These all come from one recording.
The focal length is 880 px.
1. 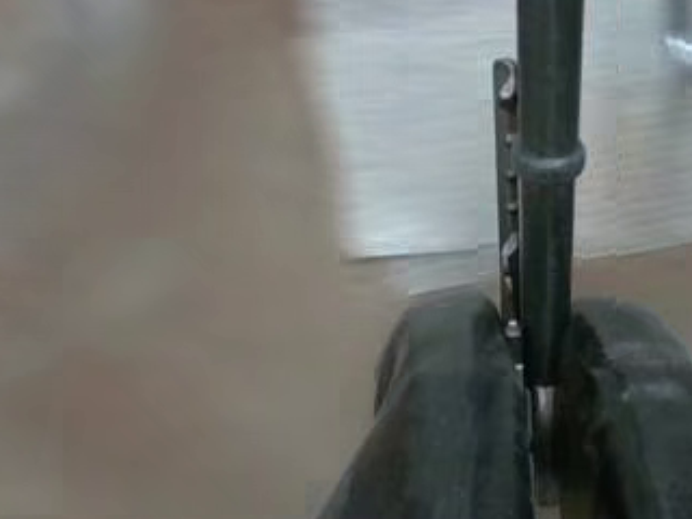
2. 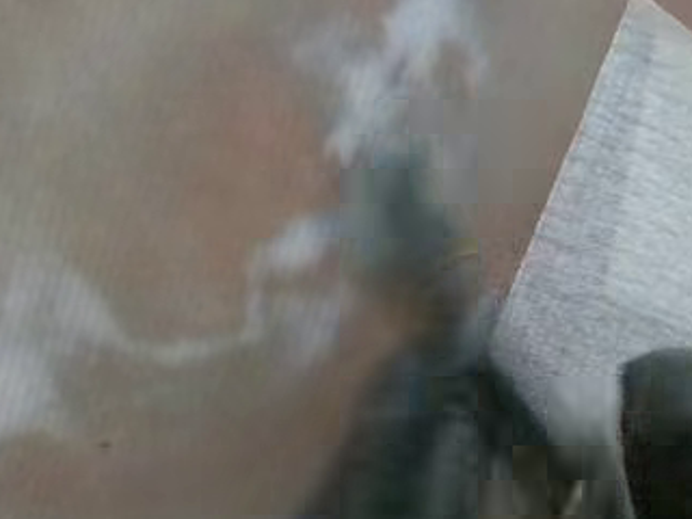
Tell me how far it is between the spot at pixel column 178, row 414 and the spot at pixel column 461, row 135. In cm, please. 4.9
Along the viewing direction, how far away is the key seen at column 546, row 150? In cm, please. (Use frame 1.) 8.9
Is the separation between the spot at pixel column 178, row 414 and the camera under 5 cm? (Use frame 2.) No.
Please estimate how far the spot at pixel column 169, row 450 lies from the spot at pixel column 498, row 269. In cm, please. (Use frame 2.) 4.7
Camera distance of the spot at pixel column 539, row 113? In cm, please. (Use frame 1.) 8.8
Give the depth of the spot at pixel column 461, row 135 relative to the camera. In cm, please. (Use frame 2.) 11.0
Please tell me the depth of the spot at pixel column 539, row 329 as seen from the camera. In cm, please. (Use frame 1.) 9.6
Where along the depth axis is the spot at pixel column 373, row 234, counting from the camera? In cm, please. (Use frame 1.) 9.9
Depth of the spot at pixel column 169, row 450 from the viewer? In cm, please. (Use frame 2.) 10.9
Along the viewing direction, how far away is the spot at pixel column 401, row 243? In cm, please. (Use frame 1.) 9.8
